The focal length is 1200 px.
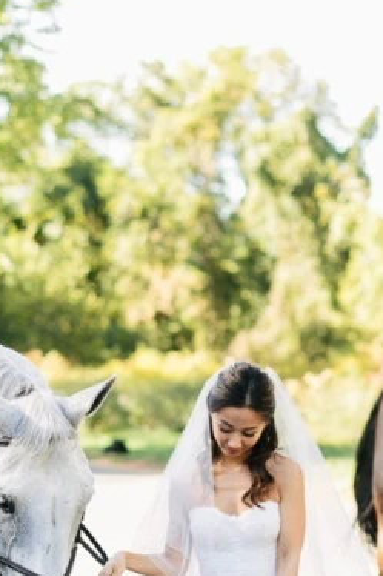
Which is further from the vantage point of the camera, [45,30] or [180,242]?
[180,242]

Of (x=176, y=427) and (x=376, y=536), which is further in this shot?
(x=176, y=427)

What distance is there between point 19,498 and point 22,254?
32.4 meters

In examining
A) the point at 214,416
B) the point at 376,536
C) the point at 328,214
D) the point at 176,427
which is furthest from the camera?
the point at 328,214

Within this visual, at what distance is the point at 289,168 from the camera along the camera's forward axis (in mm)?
39149

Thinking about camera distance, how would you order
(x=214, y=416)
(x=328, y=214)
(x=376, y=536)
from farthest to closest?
(x=328, y=214)
(x=376, y=536)
(x=214, y=416)

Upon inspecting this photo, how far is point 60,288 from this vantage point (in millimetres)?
36579

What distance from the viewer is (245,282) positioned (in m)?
40.6

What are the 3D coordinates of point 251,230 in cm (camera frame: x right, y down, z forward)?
(201, -191, 4025)

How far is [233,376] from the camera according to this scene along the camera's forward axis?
3617mm

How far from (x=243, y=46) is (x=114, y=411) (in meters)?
17.5

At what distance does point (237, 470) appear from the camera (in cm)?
374

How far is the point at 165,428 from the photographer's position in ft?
97.6

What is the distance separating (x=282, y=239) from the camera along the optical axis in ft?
125

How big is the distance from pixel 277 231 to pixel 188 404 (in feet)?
33.6

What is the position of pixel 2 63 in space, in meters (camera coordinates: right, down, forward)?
(-2.88, -3.40, 18.79)

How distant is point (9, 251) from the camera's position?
31759 millimetres

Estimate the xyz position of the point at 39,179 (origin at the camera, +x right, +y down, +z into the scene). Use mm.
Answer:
(-3854, -2734, 30972)

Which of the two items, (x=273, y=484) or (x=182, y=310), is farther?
(x=182, y=310)

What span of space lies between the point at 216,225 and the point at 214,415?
38.0 metres

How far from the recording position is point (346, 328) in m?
35.1

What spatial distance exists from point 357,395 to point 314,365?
10.9 metres

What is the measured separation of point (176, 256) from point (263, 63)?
25.3ft
